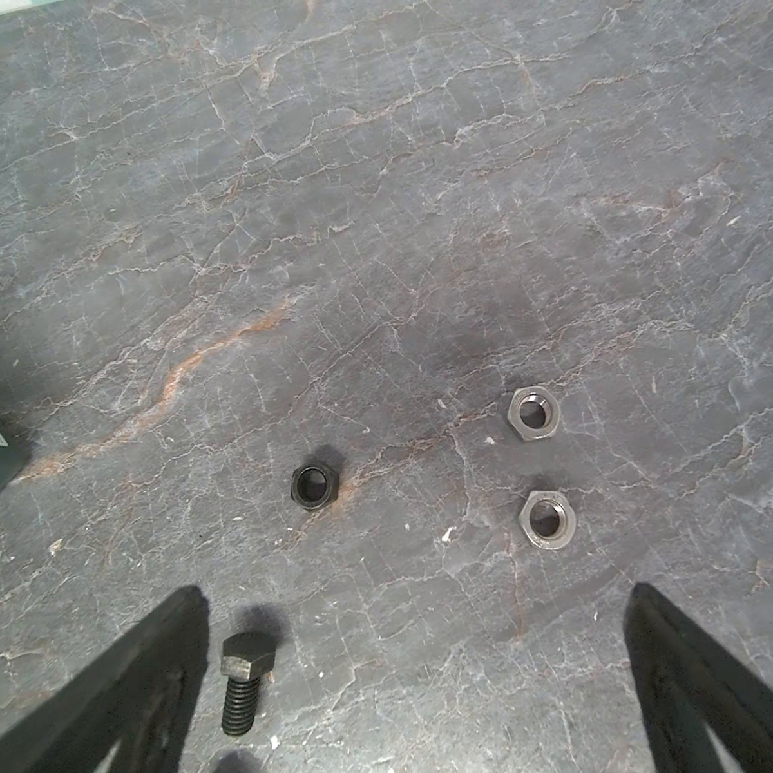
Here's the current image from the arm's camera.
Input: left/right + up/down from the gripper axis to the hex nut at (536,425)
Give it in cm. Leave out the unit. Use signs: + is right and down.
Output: [6, 3]
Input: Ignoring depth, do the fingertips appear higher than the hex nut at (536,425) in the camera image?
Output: no
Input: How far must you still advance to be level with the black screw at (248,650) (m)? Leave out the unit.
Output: 0.06
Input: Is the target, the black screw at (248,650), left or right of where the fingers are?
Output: left
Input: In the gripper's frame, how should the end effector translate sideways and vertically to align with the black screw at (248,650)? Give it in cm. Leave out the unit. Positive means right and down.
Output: [-7, 10]
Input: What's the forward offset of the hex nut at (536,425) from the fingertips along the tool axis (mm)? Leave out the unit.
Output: 119
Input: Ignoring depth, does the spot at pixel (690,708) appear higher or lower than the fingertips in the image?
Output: lower
